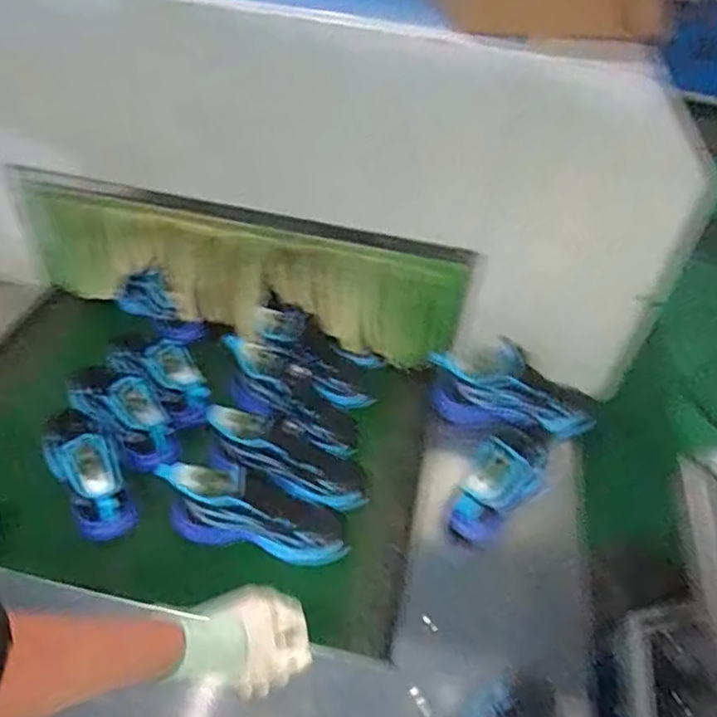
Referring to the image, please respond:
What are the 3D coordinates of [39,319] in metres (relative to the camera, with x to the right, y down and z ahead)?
(-0.640, -0.077, 1.239)

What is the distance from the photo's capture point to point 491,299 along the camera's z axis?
108.9 centimetres

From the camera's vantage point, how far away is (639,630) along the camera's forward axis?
88.8cm

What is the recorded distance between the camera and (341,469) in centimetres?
99.9

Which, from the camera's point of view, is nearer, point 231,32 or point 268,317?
point 231,32

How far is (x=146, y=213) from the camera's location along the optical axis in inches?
43.13

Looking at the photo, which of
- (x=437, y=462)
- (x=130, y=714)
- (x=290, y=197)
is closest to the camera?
(x=130, y=714)

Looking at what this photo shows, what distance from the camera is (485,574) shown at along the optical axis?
879mm

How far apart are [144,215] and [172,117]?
0.175 metres

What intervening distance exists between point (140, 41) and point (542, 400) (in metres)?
0.834

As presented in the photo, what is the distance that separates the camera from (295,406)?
3.335ft

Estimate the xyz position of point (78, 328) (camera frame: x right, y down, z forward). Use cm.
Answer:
(-56.3, -6.1, 124.1)

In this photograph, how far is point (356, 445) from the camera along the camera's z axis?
40.35 inches

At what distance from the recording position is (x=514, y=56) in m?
0.848

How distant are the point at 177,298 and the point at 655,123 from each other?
2.713 feet

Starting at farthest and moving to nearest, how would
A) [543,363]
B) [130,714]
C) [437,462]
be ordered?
[543,363] → [437,462] → [130,714]

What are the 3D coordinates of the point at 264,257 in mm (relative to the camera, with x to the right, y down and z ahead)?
(-165, -176, 1079)

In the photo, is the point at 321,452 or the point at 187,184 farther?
the point at 187,184

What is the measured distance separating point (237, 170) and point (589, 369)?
72.9cm

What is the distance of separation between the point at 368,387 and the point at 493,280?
29.2cm

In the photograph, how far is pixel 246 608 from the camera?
22.46 inches

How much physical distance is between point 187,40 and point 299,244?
0.349 m

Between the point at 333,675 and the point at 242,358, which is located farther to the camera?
the point at 242,358
